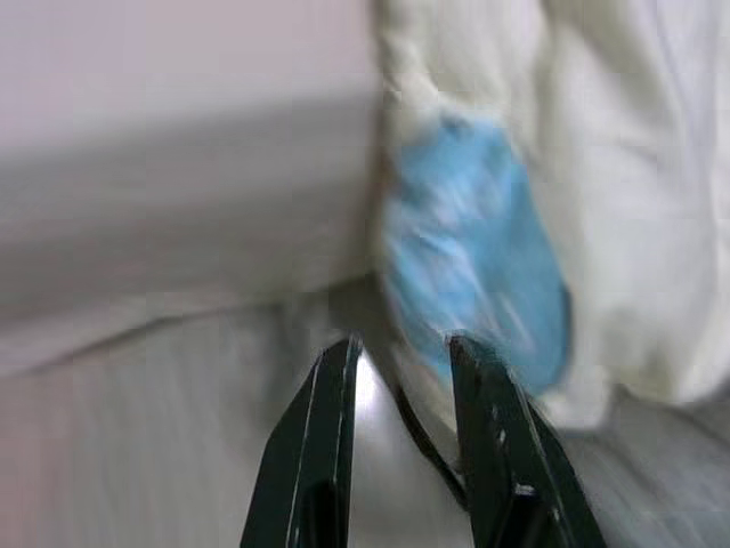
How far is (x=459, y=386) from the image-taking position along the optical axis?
0.10 m

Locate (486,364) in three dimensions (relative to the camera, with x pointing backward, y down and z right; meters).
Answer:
(-0.094, 0.018, 0.024)

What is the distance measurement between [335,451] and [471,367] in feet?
0.12

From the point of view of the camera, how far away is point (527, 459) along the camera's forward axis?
73 millimetres

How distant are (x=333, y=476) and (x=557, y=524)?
0.106 ft

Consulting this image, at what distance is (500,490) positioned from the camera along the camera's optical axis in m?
0.07

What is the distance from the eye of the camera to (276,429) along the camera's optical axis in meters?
0.08

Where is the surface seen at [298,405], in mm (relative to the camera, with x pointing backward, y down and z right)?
(-84, 24, -13)

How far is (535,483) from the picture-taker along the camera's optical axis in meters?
0.07

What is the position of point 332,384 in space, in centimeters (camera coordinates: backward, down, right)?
(-8.8, 2.1, -0.7)

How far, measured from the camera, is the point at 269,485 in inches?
2.73

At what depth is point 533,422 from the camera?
0.08m

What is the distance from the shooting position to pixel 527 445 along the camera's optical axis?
2.95 inches

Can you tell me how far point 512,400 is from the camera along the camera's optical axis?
8.4 centimetres
